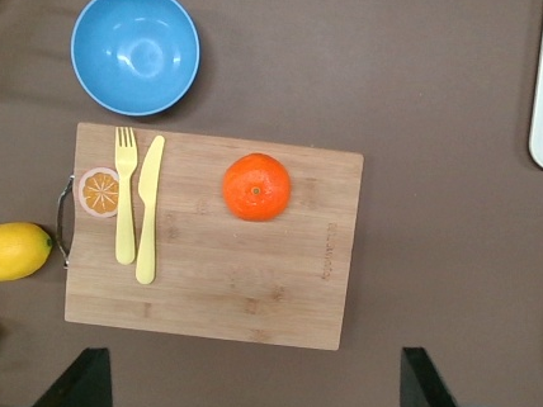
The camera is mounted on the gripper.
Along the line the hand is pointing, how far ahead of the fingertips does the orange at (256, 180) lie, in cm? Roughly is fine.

35 cm

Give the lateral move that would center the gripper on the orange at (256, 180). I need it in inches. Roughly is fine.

left 1 in

